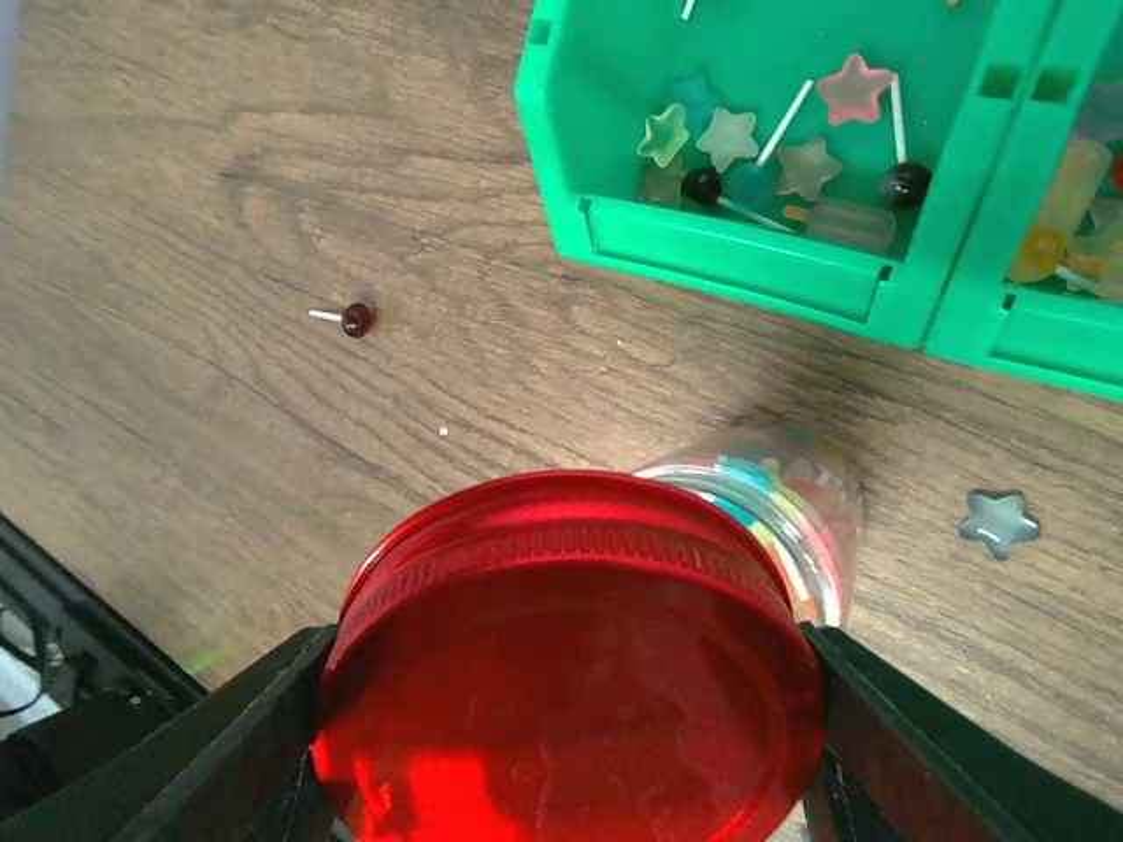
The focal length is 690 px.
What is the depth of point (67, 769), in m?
0.356
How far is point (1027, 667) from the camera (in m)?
0.216
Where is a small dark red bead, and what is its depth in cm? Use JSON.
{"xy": [357, 320], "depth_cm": 31.1}
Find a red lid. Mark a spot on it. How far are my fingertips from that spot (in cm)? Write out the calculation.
Where the fingertips would meet: pixel (569, 668), depth ≈ 9.5 cm
Red lid: pixel (571, 658), depth ≈ 7.7 cm
Forward = object depth - fingertip depth = 7.7 - 9.5 = -1.8 cm
Right of the fingertips ≈ 0.0 cm
Down from the fingertips ≈ -0.8 cm
Straight-line distance = sqrt(forward^2 + right^2 + down^2) = sqrt((-1.8)^2 + 0.0^2 + (-0.8)^2) = 2.0 cm
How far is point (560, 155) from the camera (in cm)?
20.5
